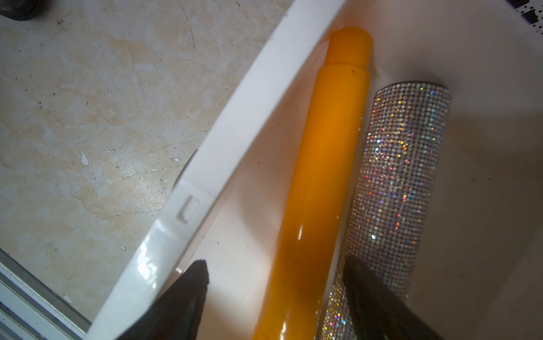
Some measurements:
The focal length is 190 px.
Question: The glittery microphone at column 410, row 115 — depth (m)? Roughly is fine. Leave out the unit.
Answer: 0.10

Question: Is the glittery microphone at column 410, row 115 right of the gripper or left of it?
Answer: right

